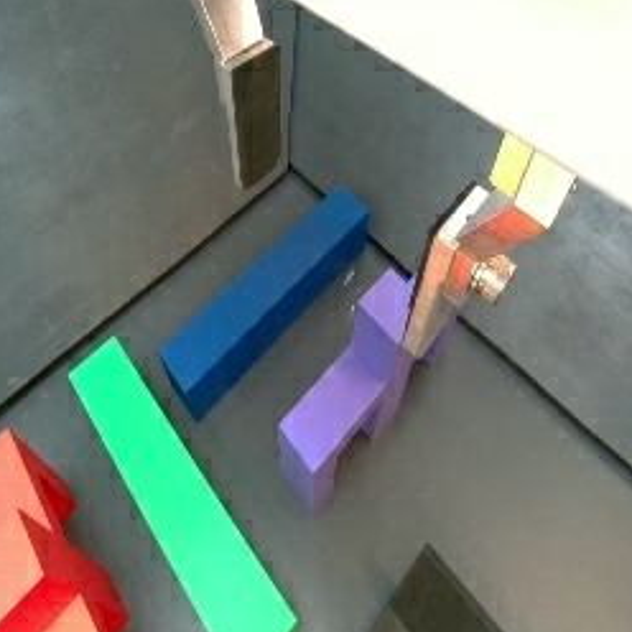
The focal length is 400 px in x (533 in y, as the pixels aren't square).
Looking through the camera, the spot at pixel (330, 419) is about 9.2 inches away.
The image puts the spot at pixel (166, 90) at a depth of 14.0 inches.
The range from the camera to the spot at pixel (467, 437) is 11.9 inches.
The camera sees the spot at pixel (80, 508) at a depth of 10.7 inches.
